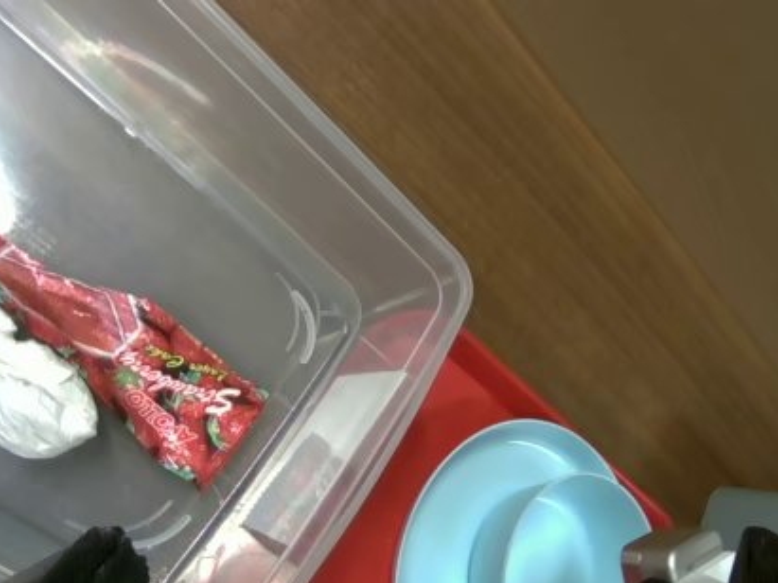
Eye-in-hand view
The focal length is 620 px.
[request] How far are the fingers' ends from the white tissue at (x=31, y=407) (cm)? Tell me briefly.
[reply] The white tissue at (x=31, y=407) sits 19.7 cm from the gripper's fingertips.
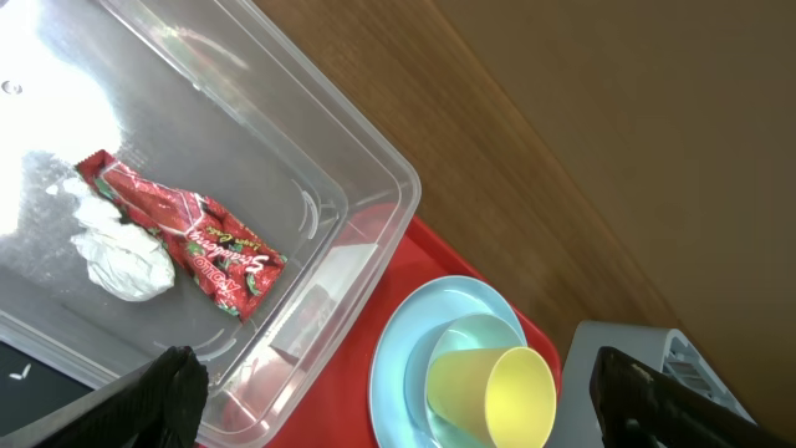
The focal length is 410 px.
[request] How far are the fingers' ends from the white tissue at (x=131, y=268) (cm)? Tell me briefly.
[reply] The white tissue at (x=131, y=268) sits 19.7 cm from the gripper's fingertips.
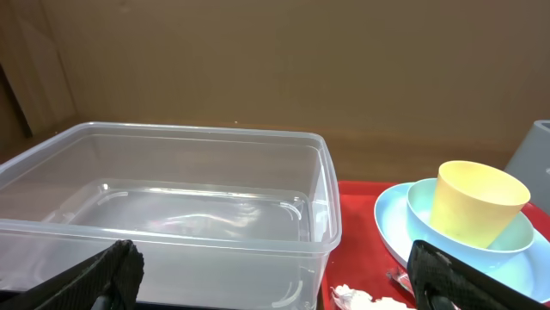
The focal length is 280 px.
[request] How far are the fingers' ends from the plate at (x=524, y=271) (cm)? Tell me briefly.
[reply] The plate at (x=524, y=271) sits 33.1 cm from the gripper's fingertips.
